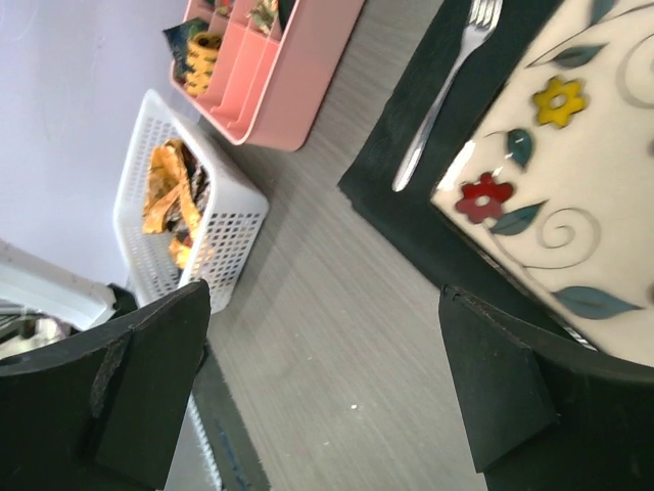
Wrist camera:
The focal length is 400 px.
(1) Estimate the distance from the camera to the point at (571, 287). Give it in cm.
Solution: 24.9 cm.
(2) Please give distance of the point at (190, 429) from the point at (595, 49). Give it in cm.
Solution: 71.8 cm.
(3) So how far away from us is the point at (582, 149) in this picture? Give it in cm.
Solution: 25.6 cm.
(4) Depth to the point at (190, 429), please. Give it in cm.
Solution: 66.3 cm.
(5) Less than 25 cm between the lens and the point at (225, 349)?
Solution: No.
